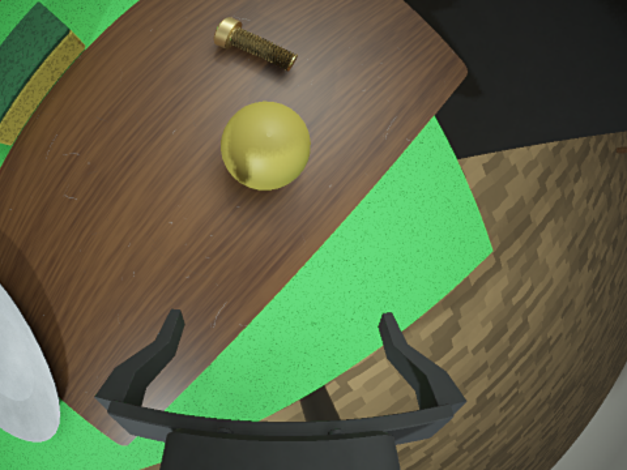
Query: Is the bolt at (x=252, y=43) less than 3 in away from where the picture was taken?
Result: no
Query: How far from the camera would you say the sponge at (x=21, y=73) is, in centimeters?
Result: 11.4
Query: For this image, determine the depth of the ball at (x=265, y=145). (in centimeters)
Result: 14.7
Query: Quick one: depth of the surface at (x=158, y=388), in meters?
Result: 0.198
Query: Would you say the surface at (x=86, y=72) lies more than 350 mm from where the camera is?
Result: no
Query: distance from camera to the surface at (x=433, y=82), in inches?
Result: 9.0
